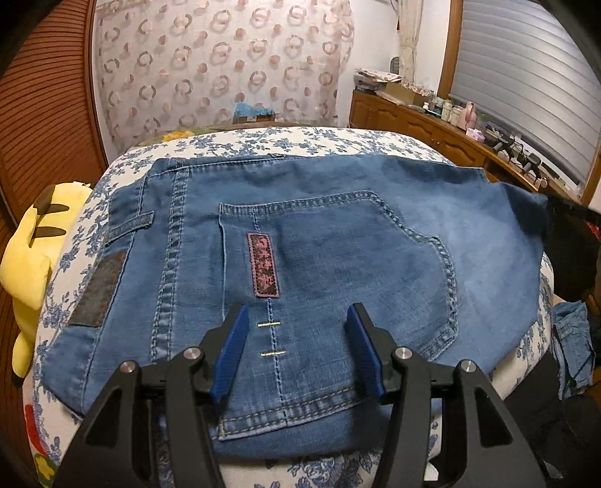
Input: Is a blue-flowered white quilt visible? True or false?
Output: true
